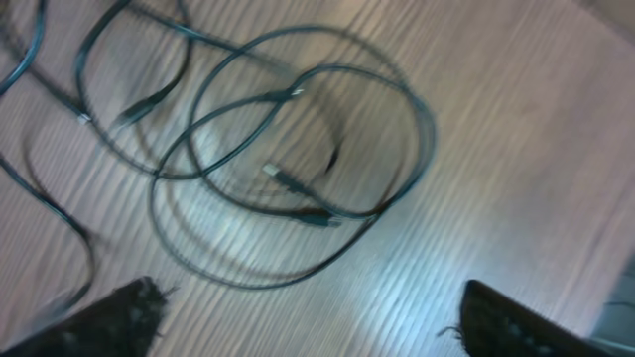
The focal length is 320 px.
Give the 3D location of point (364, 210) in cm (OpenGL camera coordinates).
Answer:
(4.8, -3.2, -31.0)

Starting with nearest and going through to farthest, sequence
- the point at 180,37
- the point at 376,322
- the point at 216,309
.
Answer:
the point at 180,37 < the point at 216,309 < the point at 376,322

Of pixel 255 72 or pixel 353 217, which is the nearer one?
pixel 255 72

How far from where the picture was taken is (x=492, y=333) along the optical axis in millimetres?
83

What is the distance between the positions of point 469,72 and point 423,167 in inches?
4.02

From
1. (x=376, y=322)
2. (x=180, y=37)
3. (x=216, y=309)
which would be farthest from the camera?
(x=376, y=322)

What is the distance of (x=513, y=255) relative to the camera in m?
0.339

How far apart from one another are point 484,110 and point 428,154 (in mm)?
73

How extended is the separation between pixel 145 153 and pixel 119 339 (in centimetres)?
23.0

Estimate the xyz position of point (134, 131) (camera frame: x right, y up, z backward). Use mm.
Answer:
(-154, 39, -273)

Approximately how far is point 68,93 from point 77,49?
0.037 meters

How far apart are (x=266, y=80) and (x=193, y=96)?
0.064 m

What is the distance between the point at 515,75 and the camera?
1.044 feet

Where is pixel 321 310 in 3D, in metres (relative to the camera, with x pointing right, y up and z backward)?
(0.007, -0.131, -0.314)

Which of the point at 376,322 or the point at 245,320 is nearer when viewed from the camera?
the point at 245,320

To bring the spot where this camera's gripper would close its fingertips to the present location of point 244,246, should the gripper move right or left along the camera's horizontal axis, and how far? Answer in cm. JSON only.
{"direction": "left", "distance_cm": 6.4}

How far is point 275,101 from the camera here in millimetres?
288

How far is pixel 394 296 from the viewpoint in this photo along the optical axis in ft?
1.061

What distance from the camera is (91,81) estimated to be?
265 millimetres

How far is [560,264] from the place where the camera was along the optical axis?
0.348m

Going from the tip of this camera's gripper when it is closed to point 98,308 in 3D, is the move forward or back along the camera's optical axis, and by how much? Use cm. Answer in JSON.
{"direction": "back", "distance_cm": 2.4}

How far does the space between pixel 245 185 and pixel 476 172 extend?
0.228 meters

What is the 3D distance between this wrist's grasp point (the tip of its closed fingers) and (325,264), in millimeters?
221

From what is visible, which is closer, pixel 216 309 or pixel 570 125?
pixel 216 309

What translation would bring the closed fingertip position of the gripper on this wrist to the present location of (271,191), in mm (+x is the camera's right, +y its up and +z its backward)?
(-39, 21, -200)

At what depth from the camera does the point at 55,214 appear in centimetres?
27.0

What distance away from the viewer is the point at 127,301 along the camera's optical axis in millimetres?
80
